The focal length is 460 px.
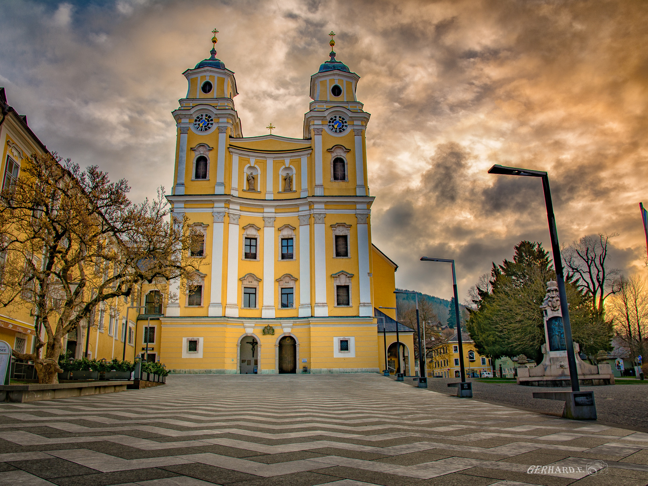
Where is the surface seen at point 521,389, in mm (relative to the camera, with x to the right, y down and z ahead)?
(9031, 6736, 21402)

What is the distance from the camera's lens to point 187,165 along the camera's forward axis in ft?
134

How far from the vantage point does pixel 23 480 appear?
3149 millimetres

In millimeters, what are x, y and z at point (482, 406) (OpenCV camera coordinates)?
(4069, 4217, 11999)

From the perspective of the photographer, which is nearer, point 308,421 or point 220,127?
point 308,421

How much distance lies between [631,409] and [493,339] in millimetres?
33052

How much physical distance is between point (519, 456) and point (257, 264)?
120 ft

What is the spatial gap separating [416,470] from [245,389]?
17256 millimetres

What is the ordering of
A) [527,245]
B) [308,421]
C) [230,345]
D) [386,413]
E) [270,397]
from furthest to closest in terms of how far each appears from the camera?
1. [527,245]
2. [230,345]
3. [270,397]
4. [386,413]
5. [308,421]

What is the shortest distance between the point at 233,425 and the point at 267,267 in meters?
33.5

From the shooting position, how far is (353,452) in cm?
483

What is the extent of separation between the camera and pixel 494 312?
4157 cm

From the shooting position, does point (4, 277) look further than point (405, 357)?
No

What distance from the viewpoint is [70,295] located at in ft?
48.4

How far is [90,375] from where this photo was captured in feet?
57.1

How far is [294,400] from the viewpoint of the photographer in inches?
547

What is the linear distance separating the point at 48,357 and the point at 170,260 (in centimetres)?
535

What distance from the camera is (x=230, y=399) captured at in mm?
14256

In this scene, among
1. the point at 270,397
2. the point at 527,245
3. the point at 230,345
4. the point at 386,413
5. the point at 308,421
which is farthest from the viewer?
the point at 527,245

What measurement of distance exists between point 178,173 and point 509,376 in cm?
3745

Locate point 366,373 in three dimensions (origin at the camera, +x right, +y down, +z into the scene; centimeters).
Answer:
(334, 1024, 3615)

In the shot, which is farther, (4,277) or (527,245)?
(527,245)

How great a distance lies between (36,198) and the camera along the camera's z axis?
1452 centimetres
